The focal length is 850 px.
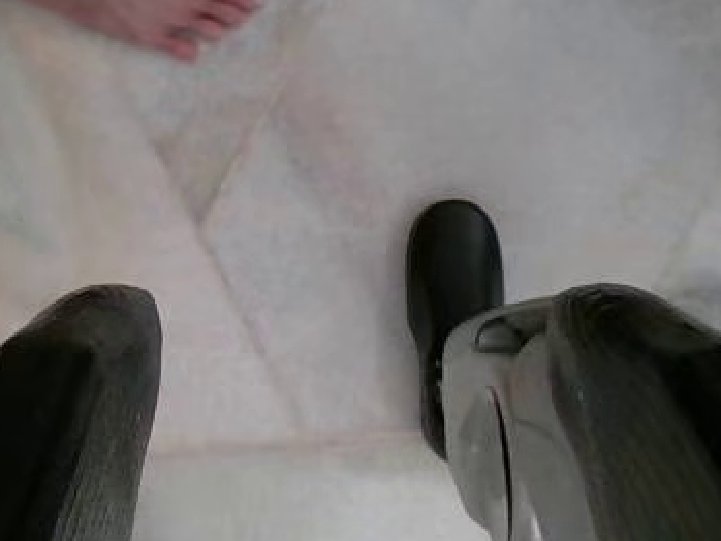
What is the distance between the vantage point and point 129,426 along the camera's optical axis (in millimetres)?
83

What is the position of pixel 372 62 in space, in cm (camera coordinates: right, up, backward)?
(0.9, 16.1, -65.2)

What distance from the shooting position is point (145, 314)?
9.7 cm

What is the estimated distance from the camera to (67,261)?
66.4cm

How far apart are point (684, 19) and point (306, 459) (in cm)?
44.6

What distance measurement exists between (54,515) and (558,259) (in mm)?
625

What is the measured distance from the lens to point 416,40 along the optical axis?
652 mm

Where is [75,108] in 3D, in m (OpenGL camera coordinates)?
(-0.229, 0.130, -0.657)

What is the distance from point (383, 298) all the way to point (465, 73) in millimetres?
185

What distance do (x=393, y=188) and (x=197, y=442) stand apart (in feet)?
0.837

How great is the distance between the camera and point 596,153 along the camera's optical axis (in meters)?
0.656

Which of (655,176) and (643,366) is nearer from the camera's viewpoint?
(643,366)

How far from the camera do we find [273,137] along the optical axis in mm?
656

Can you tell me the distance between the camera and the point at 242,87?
0.654 metres

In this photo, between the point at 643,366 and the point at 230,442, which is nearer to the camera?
the point at 643,366

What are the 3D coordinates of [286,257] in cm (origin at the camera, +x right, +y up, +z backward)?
(-5.9, 1.0, -66.0)

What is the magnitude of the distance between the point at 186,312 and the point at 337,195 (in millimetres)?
152

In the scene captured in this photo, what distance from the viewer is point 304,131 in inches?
25.80

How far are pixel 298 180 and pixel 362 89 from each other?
0.284 feet

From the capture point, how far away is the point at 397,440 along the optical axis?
26.15 inches

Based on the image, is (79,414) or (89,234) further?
(89,234)
